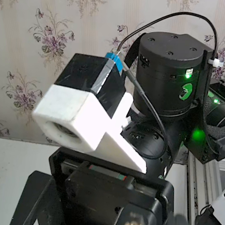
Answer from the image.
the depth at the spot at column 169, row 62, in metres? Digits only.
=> 0.221
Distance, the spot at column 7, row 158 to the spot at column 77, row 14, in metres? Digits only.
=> 0.431
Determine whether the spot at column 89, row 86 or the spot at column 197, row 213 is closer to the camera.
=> spot at column 89, row 86
